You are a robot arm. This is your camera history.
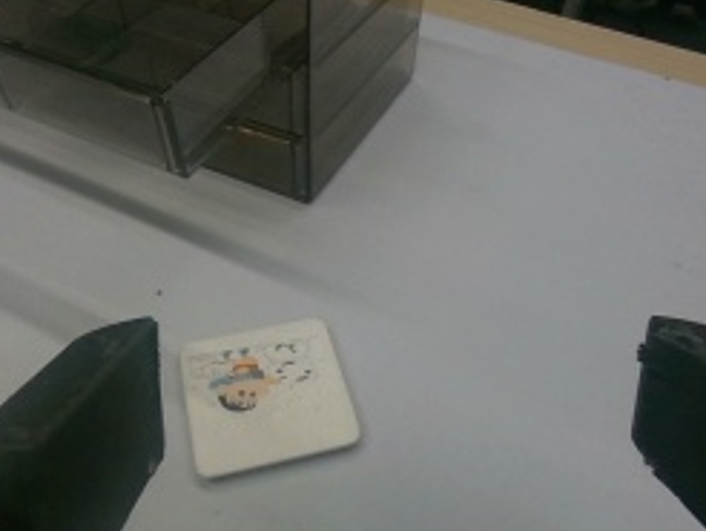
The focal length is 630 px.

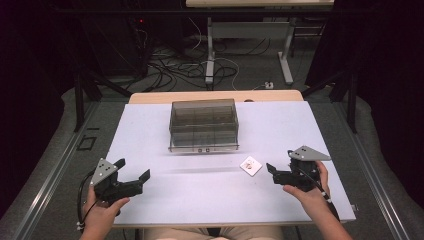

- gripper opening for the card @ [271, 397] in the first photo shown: 0.057 m
